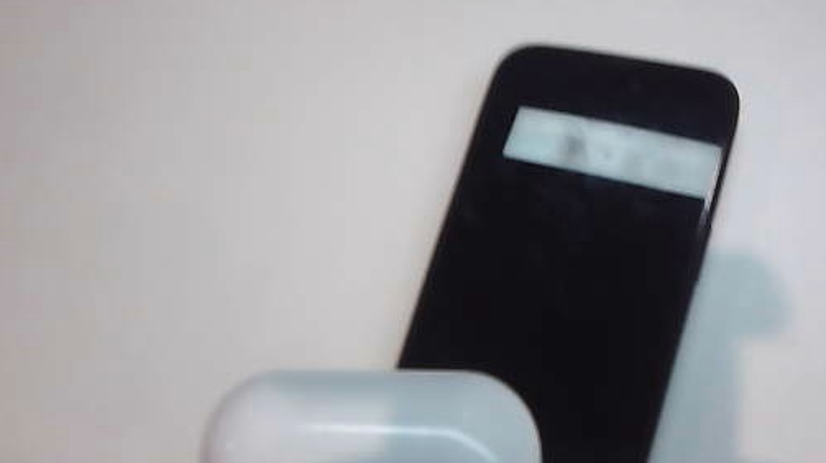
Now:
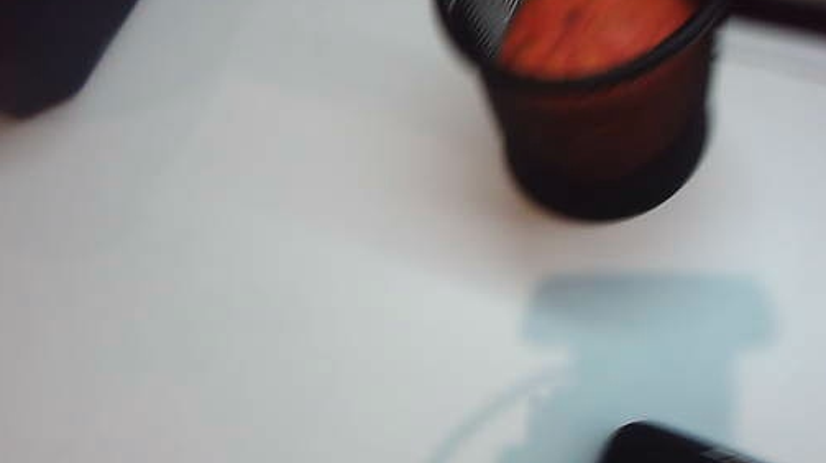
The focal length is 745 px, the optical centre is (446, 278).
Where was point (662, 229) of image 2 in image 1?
out of view
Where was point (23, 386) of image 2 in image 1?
out of view
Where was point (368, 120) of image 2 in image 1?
out of view
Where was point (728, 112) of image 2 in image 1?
out of view
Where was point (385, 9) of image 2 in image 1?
out of view
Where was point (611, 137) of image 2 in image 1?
out of view
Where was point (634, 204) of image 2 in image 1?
out of view
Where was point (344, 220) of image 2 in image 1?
out of view
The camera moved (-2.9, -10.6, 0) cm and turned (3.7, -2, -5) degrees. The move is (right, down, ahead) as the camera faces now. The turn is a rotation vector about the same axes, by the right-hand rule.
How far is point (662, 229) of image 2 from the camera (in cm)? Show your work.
Match in image 1: out of view, so can't triangulate
Depth by eye ≈ 29.0 cm
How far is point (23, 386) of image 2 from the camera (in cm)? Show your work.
Match in image 1: out of view, so can't triangulate
Depth by eye ≈ 35.1 cm
